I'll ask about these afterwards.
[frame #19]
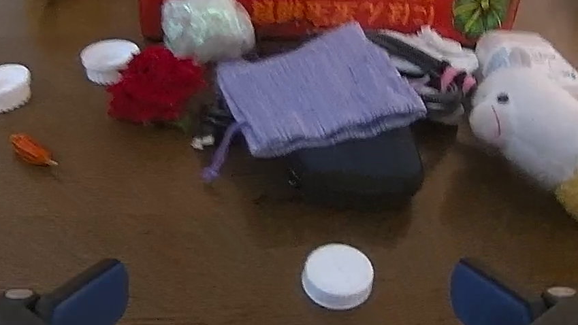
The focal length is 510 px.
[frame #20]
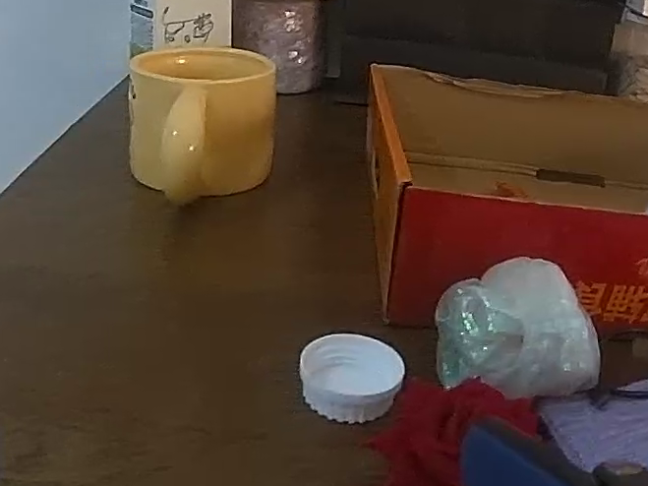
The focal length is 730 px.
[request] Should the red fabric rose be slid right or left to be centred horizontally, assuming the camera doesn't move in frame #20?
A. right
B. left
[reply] B. left
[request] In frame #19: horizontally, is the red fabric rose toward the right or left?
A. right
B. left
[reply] B. left
